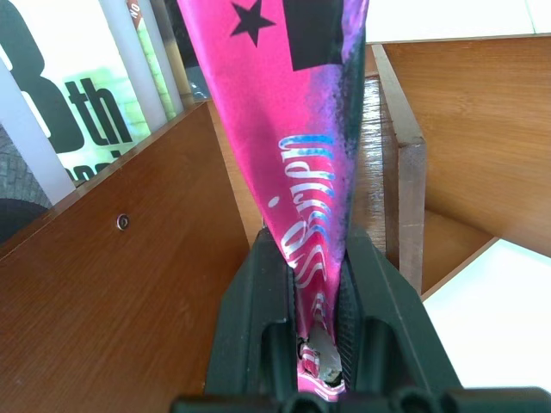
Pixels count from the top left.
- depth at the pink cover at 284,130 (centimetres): 5.9
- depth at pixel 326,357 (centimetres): 8.0
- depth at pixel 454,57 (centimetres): 26.2
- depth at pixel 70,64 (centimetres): 19.2
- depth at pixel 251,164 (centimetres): 6.1
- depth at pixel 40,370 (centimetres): 13.3
